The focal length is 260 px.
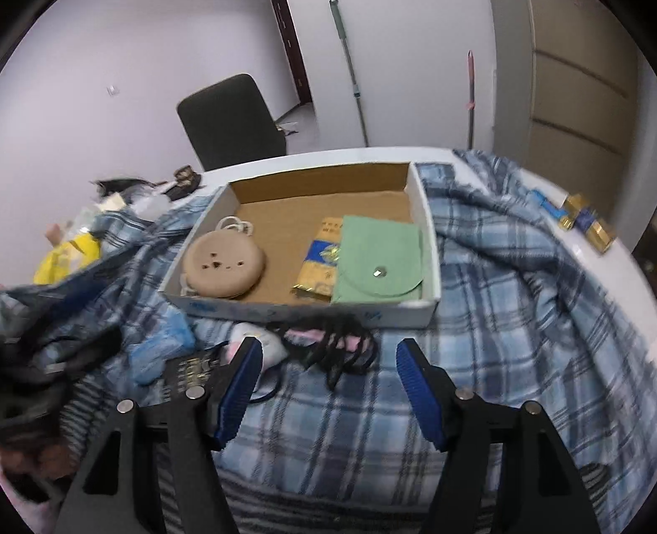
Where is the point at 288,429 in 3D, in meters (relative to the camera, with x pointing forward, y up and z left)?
(0.151, -0.112, 0.028)

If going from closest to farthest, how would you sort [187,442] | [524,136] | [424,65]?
[187,442], [524,136], [424,65]

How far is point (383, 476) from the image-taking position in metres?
0.120

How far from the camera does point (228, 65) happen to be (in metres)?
1.970

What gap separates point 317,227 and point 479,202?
0.589ft

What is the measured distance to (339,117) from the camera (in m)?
1.224

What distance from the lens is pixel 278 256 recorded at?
263 millimetres

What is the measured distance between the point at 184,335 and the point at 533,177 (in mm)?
507

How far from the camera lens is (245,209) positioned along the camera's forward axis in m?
0.334

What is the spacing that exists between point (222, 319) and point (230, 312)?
0.091 ft

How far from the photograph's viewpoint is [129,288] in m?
0.259

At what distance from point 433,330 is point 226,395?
15.9 cm

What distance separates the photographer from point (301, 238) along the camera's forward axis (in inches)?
10.80

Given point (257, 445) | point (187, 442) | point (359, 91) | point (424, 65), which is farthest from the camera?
point (359, 91)

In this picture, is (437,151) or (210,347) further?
(437,151)

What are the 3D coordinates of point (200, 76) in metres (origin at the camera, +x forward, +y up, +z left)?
(1.690, 1.801, 1.187)

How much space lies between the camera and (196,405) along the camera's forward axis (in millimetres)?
67

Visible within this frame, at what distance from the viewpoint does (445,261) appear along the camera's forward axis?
0.726 feet

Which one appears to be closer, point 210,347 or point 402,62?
point 210,347

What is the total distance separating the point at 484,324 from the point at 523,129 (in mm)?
918

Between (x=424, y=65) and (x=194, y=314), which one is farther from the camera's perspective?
(x=424, y=65)

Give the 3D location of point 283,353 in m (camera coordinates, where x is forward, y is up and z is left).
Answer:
(0.180, -0.064, 0.034)

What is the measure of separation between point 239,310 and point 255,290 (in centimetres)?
4.2
